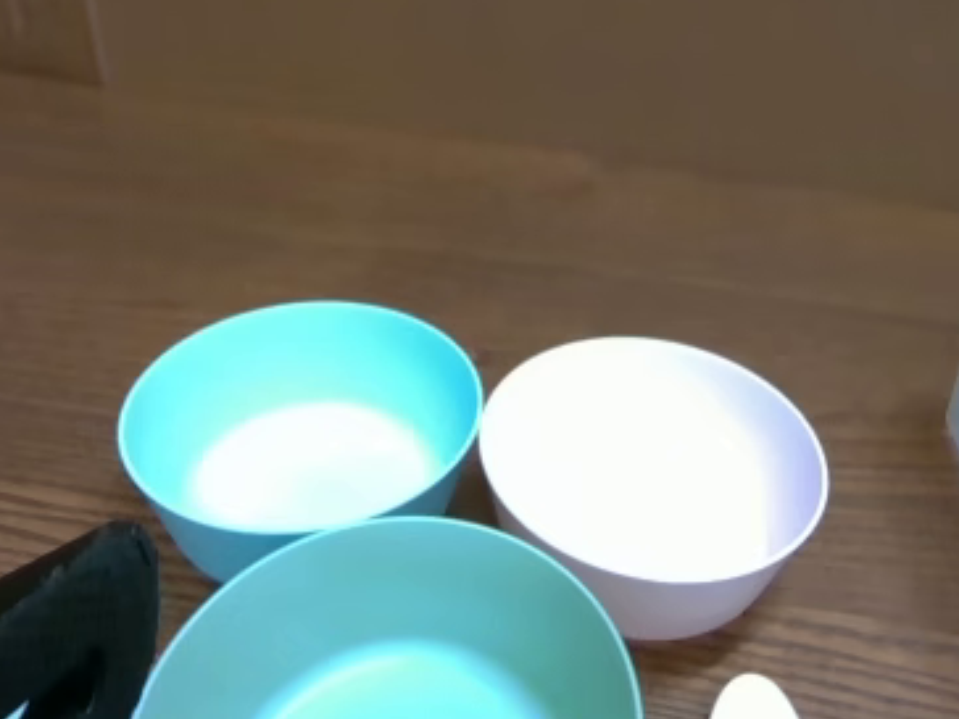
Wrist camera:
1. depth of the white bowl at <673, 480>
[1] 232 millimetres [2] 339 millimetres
[2] 339 millimetres
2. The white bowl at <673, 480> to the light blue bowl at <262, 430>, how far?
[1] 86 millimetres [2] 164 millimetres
[2] 164 millimetres
